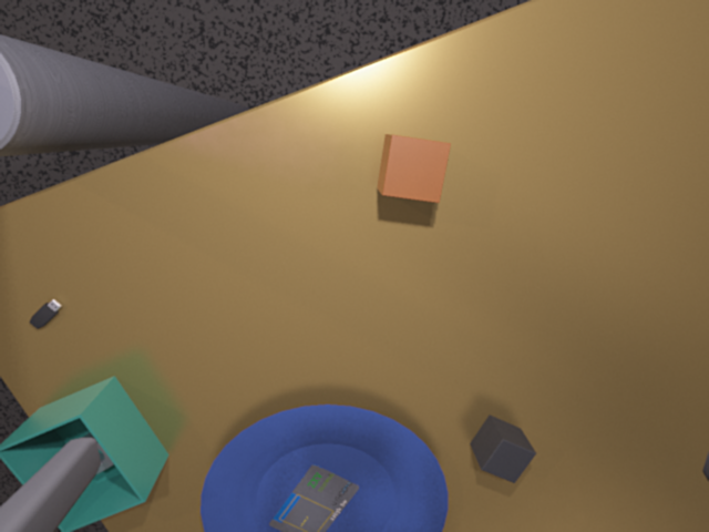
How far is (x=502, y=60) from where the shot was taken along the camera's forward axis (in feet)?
1.079

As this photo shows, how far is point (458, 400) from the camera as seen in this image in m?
0.414

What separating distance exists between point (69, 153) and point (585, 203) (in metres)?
1.326

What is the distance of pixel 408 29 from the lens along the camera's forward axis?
1.167m

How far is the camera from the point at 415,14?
1.158m

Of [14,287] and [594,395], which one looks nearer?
[14,287]

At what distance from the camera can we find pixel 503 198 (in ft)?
1.180

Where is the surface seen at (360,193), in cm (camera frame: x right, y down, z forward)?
(0.5, -5.8, 35.3)

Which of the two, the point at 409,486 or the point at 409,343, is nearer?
the point at 409,343

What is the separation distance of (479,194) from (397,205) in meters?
0.067

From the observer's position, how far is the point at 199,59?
1.165 m

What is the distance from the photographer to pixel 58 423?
339 mm

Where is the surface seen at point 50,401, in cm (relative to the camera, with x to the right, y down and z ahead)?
(-27.2, 12.2, 39.5)

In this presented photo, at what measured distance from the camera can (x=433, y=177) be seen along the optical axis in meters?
0.311

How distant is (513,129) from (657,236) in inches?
6.30

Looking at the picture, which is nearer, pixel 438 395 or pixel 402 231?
pixel 402 231

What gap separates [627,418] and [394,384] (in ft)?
0.764
